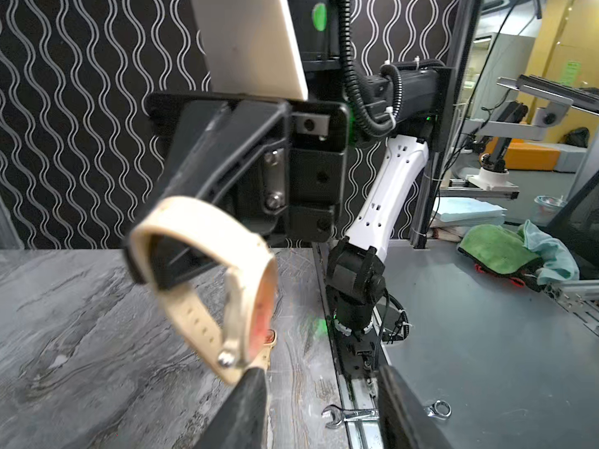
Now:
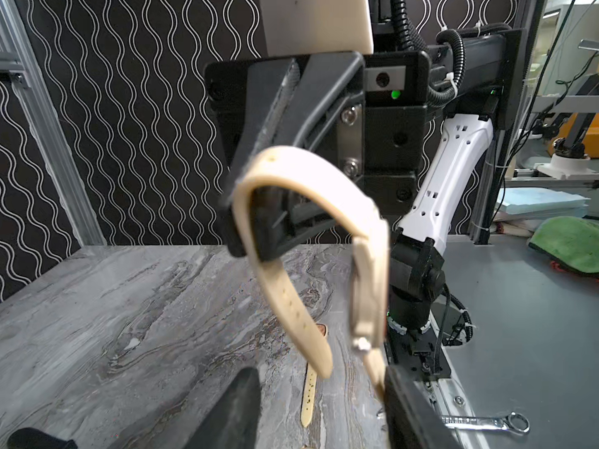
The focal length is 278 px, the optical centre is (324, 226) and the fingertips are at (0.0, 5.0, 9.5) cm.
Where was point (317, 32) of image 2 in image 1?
[254, 75]
